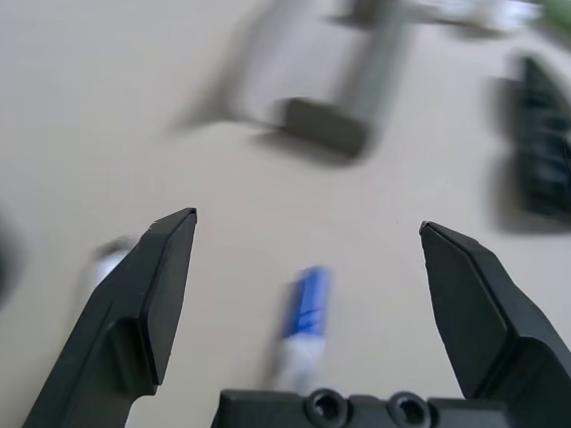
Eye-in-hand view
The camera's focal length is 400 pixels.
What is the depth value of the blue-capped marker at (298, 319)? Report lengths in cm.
18.9 cm
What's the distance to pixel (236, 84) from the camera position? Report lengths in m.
0.283 m
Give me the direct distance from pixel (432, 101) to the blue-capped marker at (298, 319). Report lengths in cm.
19.2 cm
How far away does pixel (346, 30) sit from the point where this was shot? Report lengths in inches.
12.9 in
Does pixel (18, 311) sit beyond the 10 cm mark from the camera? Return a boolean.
True
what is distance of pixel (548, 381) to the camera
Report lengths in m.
0.075 m
